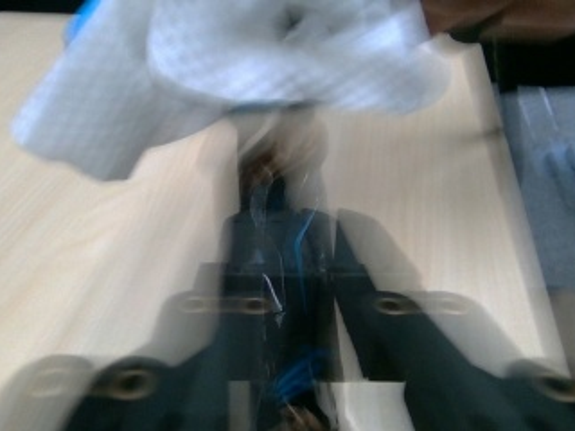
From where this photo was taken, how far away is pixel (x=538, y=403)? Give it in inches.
It's 2.0 inches away.
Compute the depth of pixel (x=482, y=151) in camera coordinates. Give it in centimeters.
Roughly 28.5 centimeters.
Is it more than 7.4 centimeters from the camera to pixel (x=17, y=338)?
Yep
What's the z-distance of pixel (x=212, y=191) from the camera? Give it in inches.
9.9 inches.
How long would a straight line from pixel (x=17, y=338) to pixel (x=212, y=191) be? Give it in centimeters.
Somewhere around 13.2 centimeters.
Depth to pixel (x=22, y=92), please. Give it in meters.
It's roughly 0.341 meters from the lens.
